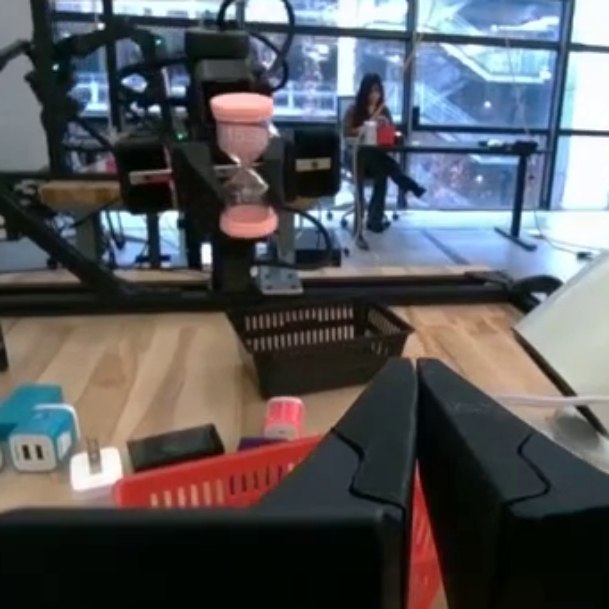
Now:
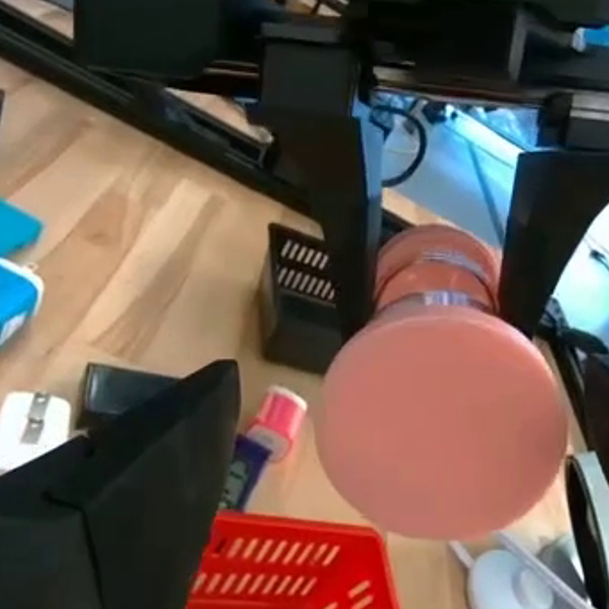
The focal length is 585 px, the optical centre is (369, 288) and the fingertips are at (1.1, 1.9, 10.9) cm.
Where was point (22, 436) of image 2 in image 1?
[90, 473]
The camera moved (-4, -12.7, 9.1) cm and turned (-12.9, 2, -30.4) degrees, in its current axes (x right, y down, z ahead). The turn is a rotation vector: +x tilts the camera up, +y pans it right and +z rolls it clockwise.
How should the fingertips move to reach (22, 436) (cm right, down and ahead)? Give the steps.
Match in image 1: (90, 473)
Lens distortion: small
Without the rotation = (90, 473) rotated by (12.9, -2, 30.4) degrees = (48, 174)
Parallax in y = 174 - 436 = -262 px
Pixels from centre = 174 - 288 = -114 px
Depth = (focal length * move down - pixels from centre * move ahead) / parallax = (585 * (-12.7) - (-114) * 9.1) / (-262) = (-7429.5 - (-1037.4)) / (-262) = -6392.1 / (-262) = 24.4 cm
Right of the camera: about -14.7 cm
Down from the camera: about 6.2 cm
From the fingertips = (right, down, depth) - fingertips = (-14.7, 6.2, 24.4) - (1.1, 1.9, 10.9) = (-15.8, 4.3, 13.5) cm
Would closing now pinch that exact spot? no
